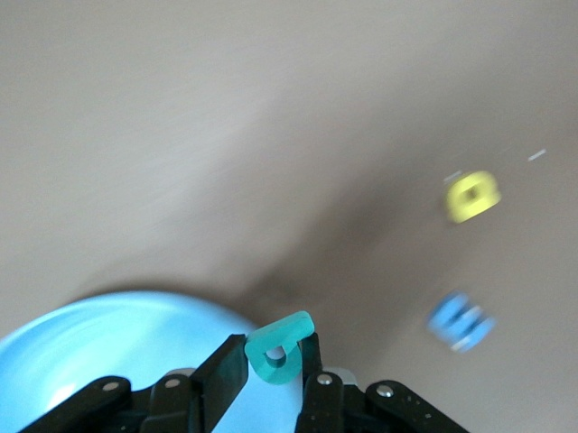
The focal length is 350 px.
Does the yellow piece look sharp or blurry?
Blurry
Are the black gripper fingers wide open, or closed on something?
Closed on a teal piece
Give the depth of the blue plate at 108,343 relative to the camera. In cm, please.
19.9
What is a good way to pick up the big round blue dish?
Grip it gently by the rim
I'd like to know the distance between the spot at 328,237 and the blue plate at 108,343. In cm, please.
14.2
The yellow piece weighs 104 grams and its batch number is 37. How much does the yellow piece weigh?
The yellow piece weighs 104 grams.
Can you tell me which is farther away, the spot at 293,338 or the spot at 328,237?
spot at 328,237
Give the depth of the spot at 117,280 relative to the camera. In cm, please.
20.7
